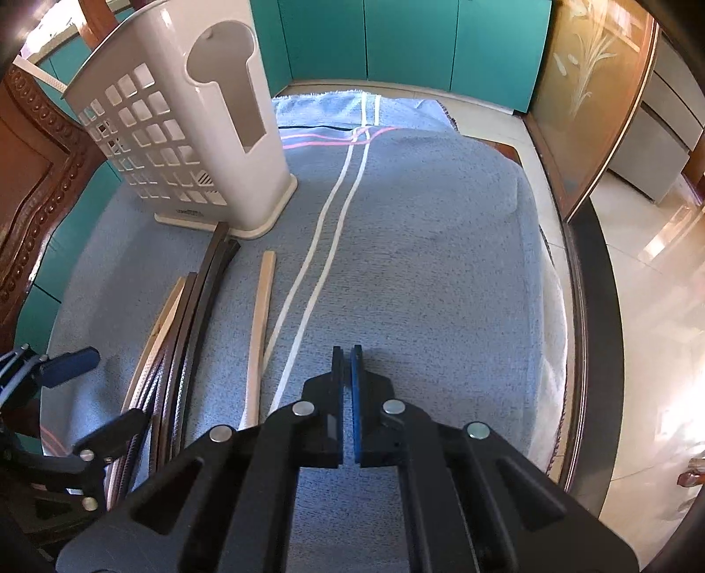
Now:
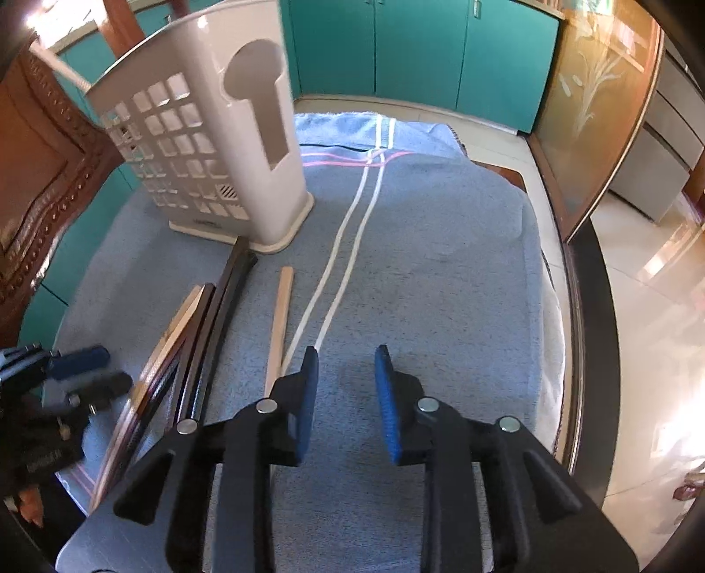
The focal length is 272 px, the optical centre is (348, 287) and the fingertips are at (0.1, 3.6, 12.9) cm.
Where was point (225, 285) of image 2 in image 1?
[205, 273]
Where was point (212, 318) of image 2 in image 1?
[193, 308]
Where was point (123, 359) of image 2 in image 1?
[112, 356]
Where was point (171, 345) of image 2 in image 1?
[160, 341]
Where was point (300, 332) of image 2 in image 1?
[283, 319]
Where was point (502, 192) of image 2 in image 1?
[496, 165]
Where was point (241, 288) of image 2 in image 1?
[222, 275]
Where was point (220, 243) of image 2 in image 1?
[204, 231]
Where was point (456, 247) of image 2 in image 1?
[447, 223]
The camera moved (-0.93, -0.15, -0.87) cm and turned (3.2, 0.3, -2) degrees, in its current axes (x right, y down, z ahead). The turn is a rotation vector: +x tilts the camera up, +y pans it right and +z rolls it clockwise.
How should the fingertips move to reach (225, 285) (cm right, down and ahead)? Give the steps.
Same point in image 1: (205, 273)
Lens distortion: too large to triangulate
Depth ≈ 15.4 cm
Right of the camera ≈ -7.5 cm
Down from the camera ≈ -0.2 cm
Offset = (right, down, depth) − fingertips = (-7.5, -0.2, 15.4) − (0.1, 3.6, 12.9) = (-7.6, -3.8, 2.5) cm
Between the fingers? no
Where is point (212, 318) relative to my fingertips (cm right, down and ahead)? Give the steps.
Same point in image 1: (193, 308)
Lens distortion: too large to triangulate
Depth ≈ 14.4 cm
Right of the camera ≈ -8.0 cm
Down from the camera ≈ 1.8 cm
Offset = (right, down, depth) − fingertips = (-8.0, 1.8, 14.4) − (0.1, 3.6, 12.9) = (-8.1, -1.8, 1.5) cm
Between the fingers? no
